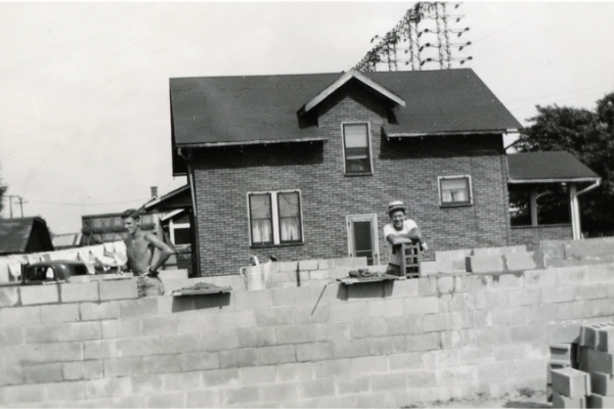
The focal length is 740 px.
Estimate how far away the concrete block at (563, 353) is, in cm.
943.8
